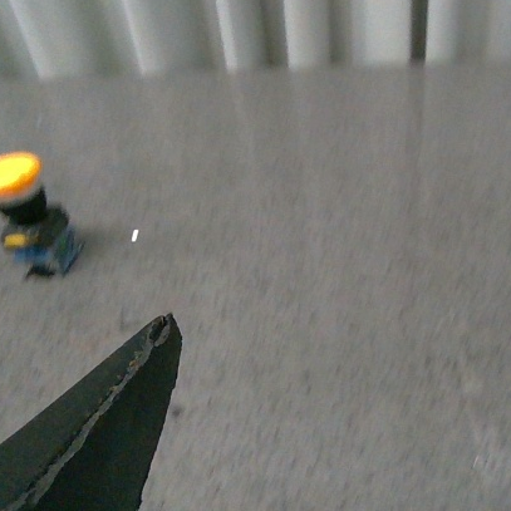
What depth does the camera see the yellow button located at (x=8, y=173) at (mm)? 290
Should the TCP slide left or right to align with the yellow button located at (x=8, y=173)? left
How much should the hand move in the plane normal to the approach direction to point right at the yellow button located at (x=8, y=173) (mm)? left: 194 and down: 54
